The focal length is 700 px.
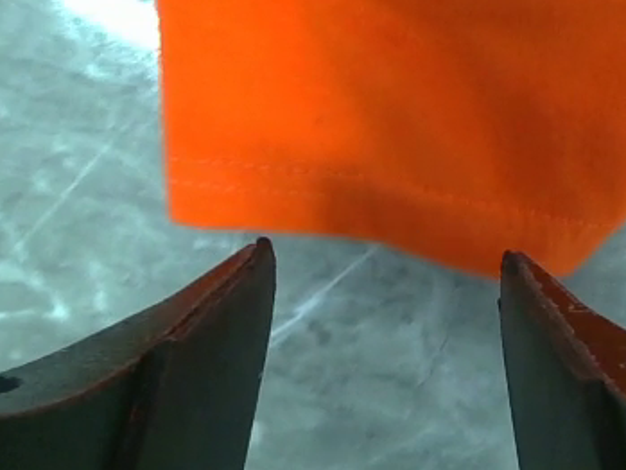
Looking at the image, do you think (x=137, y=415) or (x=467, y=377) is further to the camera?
(x=467, y=377)

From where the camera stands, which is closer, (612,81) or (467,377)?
(612,81)

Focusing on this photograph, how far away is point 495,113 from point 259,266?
67 mm

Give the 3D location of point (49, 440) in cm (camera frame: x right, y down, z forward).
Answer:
(-2.2, 1.8, 6.6)

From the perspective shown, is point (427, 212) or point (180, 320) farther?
point (427, 212)

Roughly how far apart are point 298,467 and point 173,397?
13.5 cm

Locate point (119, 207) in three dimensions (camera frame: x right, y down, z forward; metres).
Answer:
(-0.049, -0.007, 0.187)

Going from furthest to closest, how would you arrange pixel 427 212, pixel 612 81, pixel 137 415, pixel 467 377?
pixel 467 377
pixel 427 212
pixel 612 81
pixel 137 415

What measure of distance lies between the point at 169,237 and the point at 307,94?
0.054 m

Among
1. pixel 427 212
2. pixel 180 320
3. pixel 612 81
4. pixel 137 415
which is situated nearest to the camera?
pixel 137 415

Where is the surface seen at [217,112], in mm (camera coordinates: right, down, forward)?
(-22, -30, 172)

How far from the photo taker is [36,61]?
17.3cm

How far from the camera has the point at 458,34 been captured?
151 millimetres

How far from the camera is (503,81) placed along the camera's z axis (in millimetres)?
155

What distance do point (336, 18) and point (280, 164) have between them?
0.038 m

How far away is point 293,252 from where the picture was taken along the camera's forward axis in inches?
7.40

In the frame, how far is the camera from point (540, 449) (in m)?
0.102

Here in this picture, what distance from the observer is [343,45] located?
0.527ft

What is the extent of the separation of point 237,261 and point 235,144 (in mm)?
45

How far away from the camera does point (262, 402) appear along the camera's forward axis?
0.210 m

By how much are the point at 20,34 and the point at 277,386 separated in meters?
0.113

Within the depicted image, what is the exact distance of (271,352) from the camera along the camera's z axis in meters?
0.202

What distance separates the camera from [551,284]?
119mm
